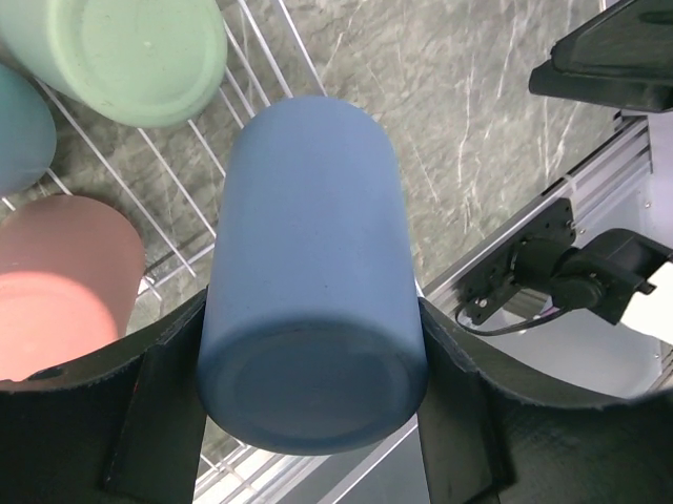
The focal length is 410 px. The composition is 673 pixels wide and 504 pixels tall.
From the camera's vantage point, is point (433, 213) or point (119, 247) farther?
point (433, 213)

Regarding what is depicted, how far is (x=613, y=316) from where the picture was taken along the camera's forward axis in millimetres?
396

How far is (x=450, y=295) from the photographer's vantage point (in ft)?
1.563

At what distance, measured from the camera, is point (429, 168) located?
1.374ft

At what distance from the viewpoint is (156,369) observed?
0.087 m

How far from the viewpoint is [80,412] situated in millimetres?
61

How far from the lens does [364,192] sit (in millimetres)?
122

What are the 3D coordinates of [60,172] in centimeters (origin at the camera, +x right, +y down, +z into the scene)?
(-18.4, -5.5, 27.3)

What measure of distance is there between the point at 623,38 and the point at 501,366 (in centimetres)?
18.4

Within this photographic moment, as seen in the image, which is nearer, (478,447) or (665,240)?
(478,447)

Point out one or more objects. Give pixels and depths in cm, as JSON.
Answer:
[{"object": "light-blue mug", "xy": [18, 131], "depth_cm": 18.9}, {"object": "blue cup", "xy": [310, 273], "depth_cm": 9.8}, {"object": "green cup", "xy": [126, 53], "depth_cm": 14.1}]

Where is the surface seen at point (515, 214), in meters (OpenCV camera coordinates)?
(0.219, -0.049, 0.497)

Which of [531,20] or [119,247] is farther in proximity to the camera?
[531,20]

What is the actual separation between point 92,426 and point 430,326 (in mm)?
82

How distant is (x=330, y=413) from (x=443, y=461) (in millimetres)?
30

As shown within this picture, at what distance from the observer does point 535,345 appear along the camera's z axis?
584 mm

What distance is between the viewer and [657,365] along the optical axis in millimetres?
806

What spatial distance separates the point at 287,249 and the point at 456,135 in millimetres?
371
